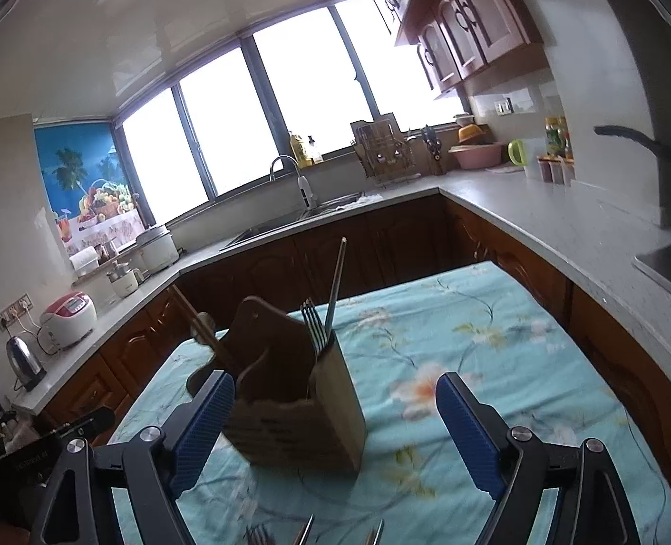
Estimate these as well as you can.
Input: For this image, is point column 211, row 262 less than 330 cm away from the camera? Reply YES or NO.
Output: YES
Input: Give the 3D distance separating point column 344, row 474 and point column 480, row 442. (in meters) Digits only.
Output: 0.240
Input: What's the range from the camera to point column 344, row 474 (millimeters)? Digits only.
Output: 248
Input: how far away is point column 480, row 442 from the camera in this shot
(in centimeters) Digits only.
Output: 6.8
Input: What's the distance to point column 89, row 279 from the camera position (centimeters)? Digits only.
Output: 131.8
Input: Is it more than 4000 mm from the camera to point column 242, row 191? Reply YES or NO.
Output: NO
